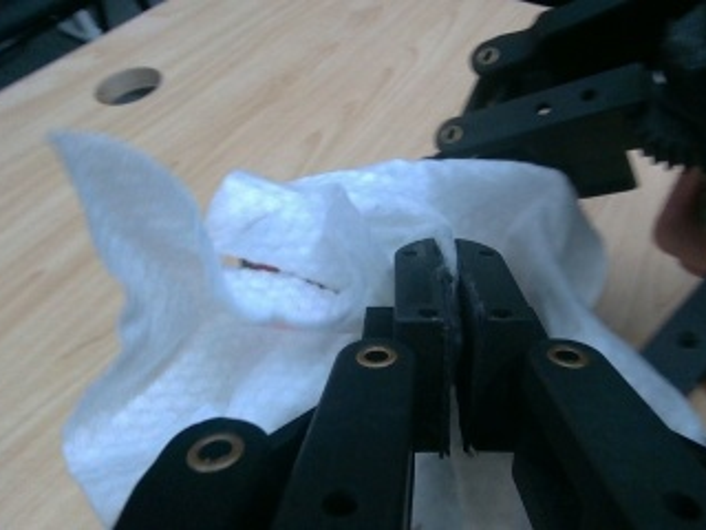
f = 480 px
* **the point at (323, 126) camera distance:** 31.9 cm
* **closest to lens, the point at (669, 460) or the point at (12, 292):** The point at (669, 460)
* **the point at (358, 78) z distance from camera:** 34.8 cm
* **range offset the point at (107, 126) behind the point at (601, 356):** 28.3 cm
